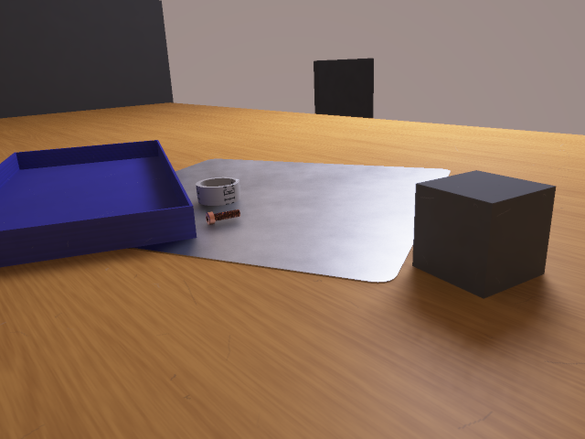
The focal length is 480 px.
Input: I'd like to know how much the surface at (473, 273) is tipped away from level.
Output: Around 90°
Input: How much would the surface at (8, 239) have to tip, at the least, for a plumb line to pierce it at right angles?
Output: Around 90°
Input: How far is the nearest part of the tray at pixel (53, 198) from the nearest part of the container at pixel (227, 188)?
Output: Around 14 mm
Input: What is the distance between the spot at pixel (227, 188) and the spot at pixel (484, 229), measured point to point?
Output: Around 229 mm
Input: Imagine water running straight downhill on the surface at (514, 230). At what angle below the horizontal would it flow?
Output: Around 90°
